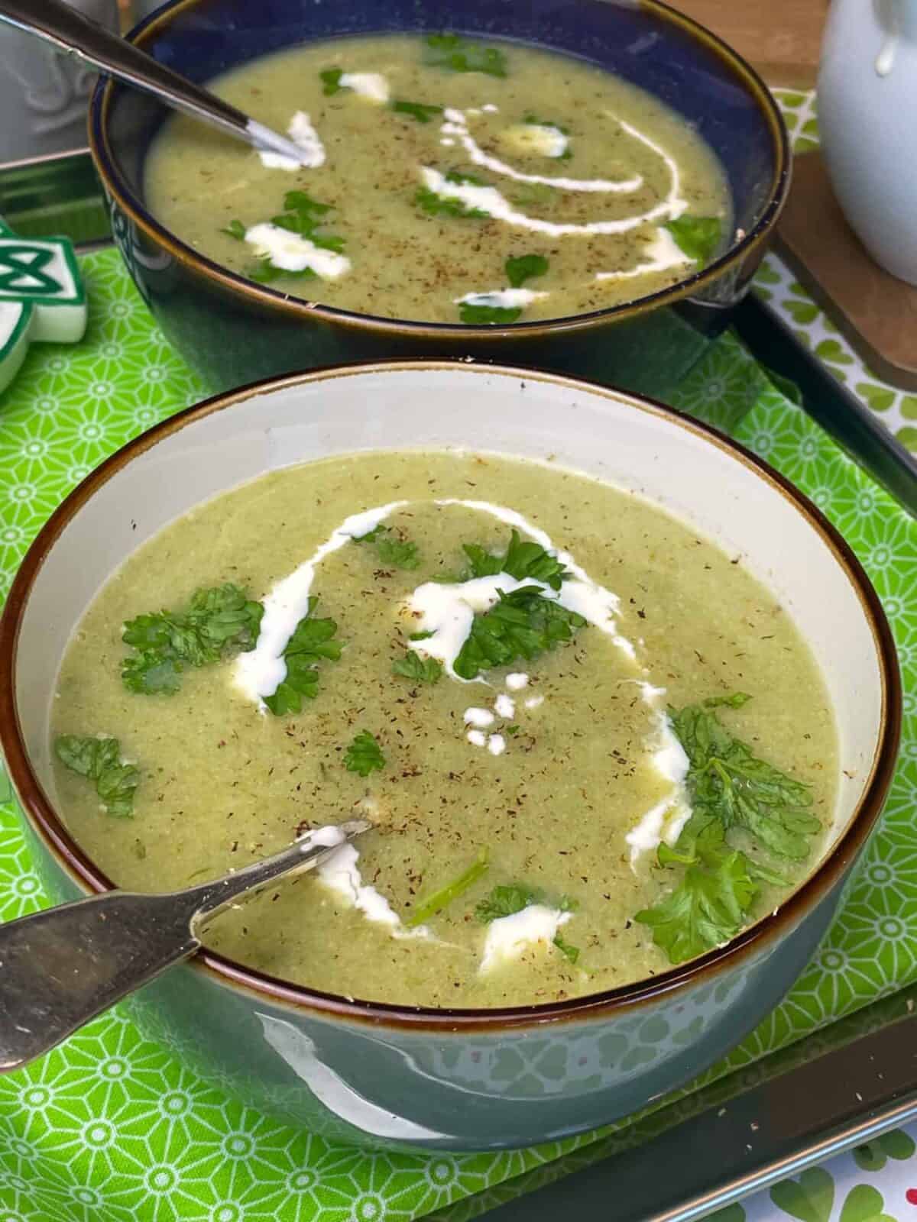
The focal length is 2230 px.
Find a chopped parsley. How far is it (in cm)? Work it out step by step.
Position in the image: (709, 826)
Endpoints: (700, 953), (749, 696)
Apparent size = √((749 - 700)² + (953 - 696)²) = 262 px
Physical size ≈ 4.1 cm
Depth = focal length × physical size / apparent size = 2230 × 4.1 / 262 = 34.9 cm
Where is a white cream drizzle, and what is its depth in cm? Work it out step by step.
Position in the image: (536, 224)
Endpoints: (426, 185), (680, 214)
Apparent size = √((680 - 426)² + (214 - 185)²) = 256 px
Physical size ≈ 5.6 cm
Depth = focal length × physical size / apparent size = 2230 × 5.6 / 256 = 48.8 cm
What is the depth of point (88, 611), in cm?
37.3
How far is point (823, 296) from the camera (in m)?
0.510
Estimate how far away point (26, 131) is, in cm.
56.5
